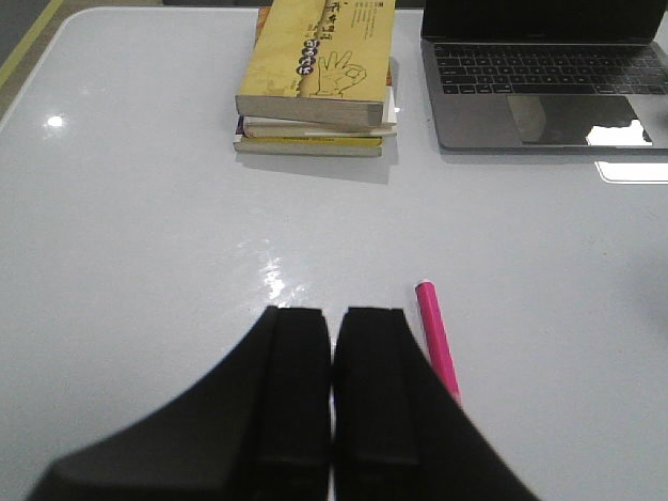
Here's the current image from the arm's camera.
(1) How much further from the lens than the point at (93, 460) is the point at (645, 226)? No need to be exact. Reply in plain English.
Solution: Approximately 17 in.
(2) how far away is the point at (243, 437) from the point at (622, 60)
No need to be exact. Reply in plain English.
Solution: Just about 28 in.
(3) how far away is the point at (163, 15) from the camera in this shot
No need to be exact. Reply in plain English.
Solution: 28 in or so.
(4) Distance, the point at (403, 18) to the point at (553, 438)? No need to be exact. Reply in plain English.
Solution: Roughly 22 in.
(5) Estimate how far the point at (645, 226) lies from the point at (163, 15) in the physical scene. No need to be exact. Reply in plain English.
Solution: Just about 25 in.
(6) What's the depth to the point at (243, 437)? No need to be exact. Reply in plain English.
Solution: The point at (243, 437) sits about 3 in away.
